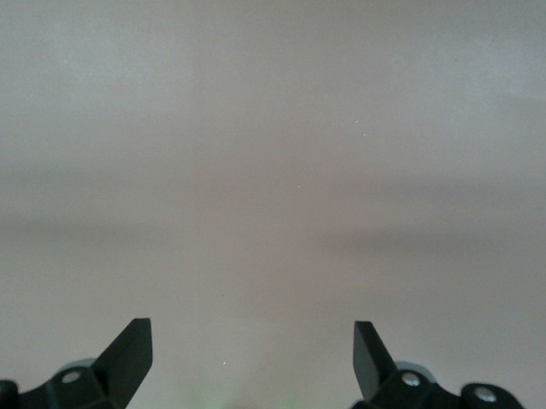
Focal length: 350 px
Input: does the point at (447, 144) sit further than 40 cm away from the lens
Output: yep
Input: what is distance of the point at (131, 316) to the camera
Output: 61.3 cm from the camera.
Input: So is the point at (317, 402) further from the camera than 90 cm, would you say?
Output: nope
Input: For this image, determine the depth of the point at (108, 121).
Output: I'd estimate 52.5 cm.
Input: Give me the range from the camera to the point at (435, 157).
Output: I'd estimate 53.3 cm.
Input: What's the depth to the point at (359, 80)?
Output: I'd say 50.5 cm.
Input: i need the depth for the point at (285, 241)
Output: I'd say 57.2 cm.
